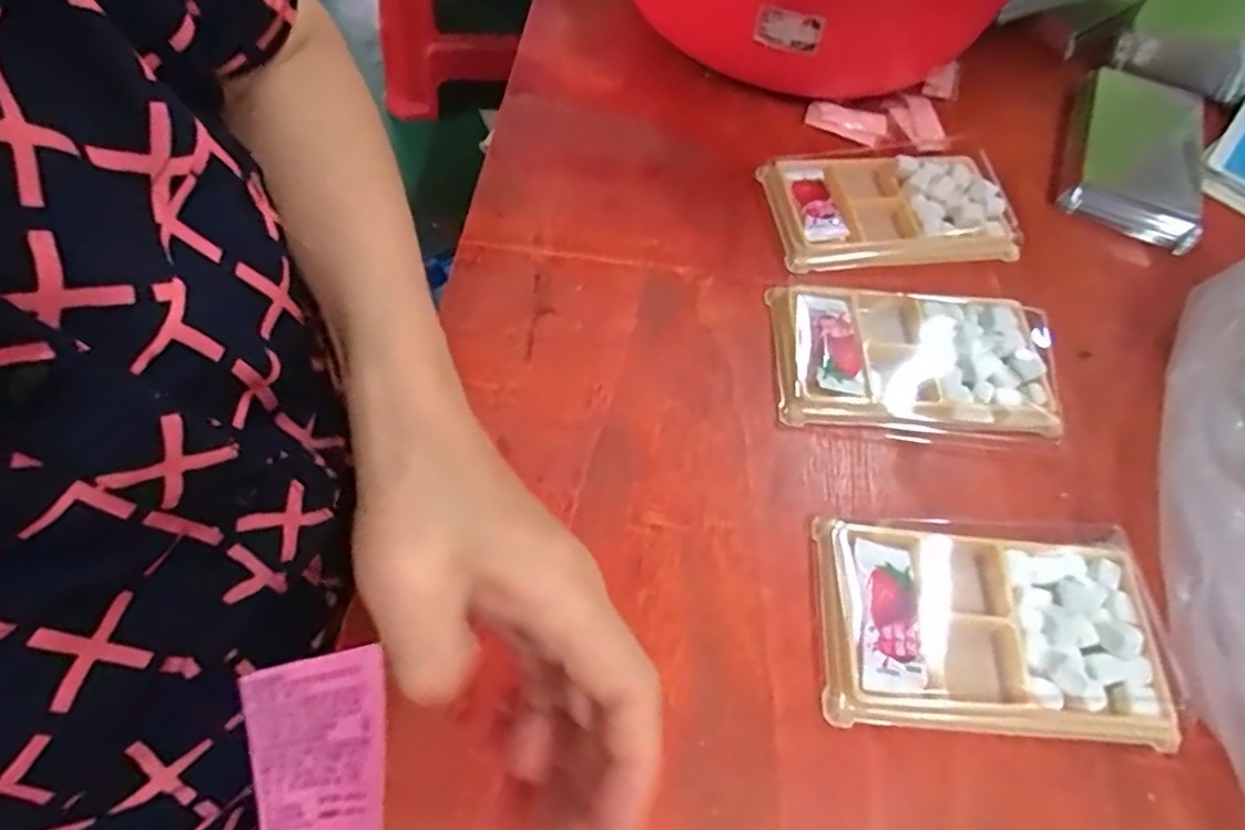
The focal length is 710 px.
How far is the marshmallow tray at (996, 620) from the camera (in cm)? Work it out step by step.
Endpoints: (821, 637), (1164, 648)
Real size ≈ 13.6 cm
Size in the image = √((1164 - 821)² + (648 - 637)²) = 343 px
Depth = focal length × real size / size in the image = 710 × 13.6 / 343 = 28.2 cm
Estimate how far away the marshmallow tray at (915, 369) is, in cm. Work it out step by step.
Endpoints: (774, 354), (1053, 374)
Real size ≈ 13.7 cm
Size in the image = √((1053 - 774)² + (374 - 354)²) = 280 px
Depth = focal length × real size / size in the image = 710 × 13.7 / 280 = 34.7 cm
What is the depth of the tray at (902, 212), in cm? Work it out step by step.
Endpoints: (772, 216), (1009, 202)
Real size ≈ 13.4 cm
Size in the image = √((1009 - 772)² + (216 - 202)²) = 237 px
Depth = focal length × real size / size in the image = 710 × 13.4 / 237 = 40.1 cm
